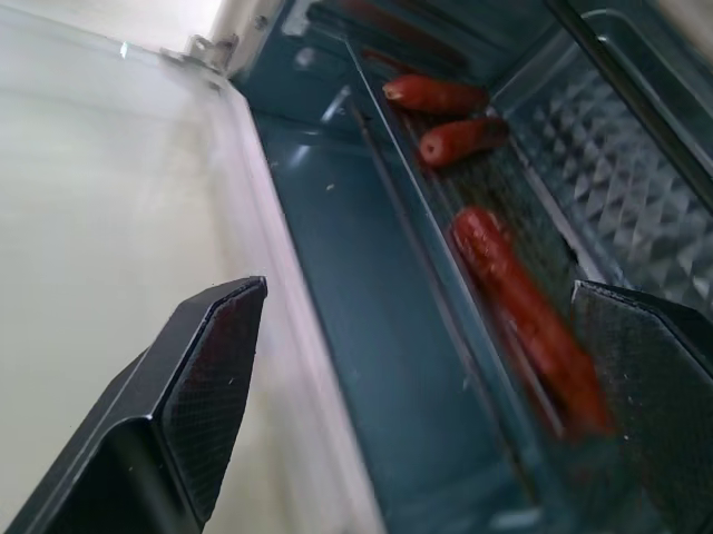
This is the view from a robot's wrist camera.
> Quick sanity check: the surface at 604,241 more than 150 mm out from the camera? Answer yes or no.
Yes.
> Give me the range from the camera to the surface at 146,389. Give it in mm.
61 mm.
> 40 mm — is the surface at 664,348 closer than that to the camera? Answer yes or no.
No.
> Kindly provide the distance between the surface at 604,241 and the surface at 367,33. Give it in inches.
9.3 in.
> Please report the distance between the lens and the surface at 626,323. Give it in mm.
81 mm.
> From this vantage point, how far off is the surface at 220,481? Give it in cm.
7.4 cm.
